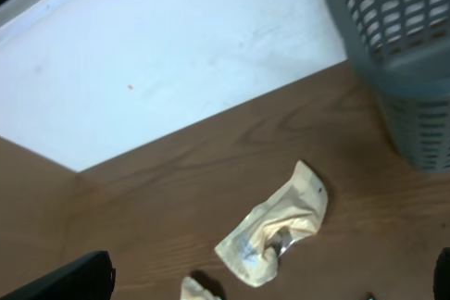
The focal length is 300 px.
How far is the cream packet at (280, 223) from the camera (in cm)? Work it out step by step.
Real span ≈ 20.6 cm
Endpoints: (234, 272), (321, 182)
Apparent span = √((321 - 234)² + (272 - 182)²) = 125 px
Depth = focal length × real span / apparent span = 300 × 20.6 / 125 = 49.4 cm
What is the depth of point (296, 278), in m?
0.48
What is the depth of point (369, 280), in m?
0.43
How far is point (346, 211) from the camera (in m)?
0.49
